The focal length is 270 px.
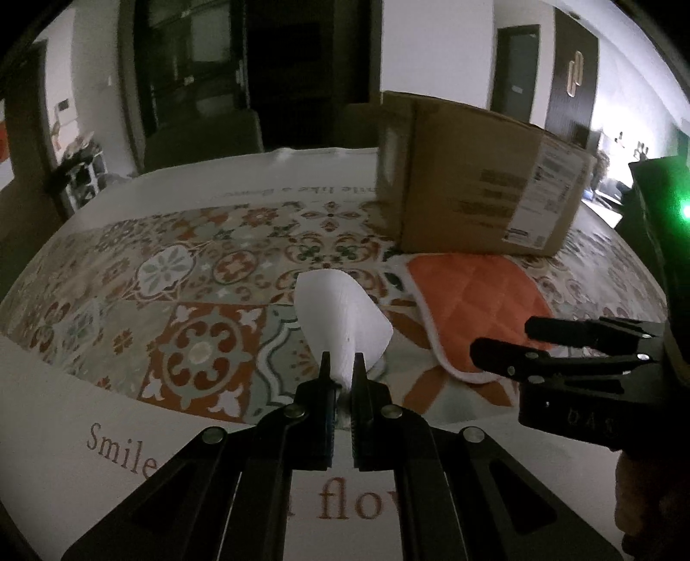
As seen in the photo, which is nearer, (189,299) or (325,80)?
(189,299)

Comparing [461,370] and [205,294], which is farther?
[205,294]

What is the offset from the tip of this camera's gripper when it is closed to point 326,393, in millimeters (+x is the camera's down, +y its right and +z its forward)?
(-2, -5, -48)

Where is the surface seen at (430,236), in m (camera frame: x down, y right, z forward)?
(-0.055, 0.086, 0.244)

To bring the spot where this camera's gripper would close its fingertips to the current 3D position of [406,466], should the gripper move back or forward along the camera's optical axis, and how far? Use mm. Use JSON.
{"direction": "back", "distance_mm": 81}

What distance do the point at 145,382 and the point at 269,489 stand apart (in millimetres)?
180

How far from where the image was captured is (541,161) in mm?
178

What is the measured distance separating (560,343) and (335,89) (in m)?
1.562

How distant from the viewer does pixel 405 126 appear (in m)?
0.183

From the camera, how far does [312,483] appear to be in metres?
0.120

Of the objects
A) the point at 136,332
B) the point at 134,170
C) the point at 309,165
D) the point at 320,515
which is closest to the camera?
the point at 320,515

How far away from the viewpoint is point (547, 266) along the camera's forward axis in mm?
260

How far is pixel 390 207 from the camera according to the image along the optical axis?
275 mm

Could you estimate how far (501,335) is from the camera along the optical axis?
18.1 cm

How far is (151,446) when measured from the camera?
122 mm

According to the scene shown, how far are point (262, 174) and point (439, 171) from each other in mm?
356

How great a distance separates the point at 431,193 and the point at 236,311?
19.5cm

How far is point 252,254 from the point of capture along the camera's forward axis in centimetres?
26.3

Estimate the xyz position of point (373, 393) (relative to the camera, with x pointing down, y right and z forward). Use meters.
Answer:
(0.033, 0.010, 0.082)

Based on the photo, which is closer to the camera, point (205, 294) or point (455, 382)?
point (455, 382)

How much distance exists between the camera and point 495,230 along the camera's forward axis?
0.239m

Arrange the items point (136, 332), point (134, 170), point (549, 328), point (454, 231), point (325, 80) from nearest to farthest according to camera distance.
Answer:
point (549, 328) < point (136, 332) < point (454, 231) < point (325, 80) < point (134, 170)

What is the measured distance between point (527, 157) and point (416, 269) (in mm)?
158

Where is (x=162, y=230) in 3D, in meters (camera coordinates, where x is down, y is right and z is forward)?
(-0.091, -0.259, 0.312)

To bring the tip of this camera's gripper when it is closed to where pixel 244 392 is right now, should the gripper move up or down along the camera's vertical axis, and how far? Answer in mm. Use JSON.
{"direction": "down", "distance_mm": 31}

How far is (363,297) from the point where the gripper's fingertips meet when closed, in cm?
4.2

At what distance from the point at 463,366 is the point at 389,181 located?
19.8cm
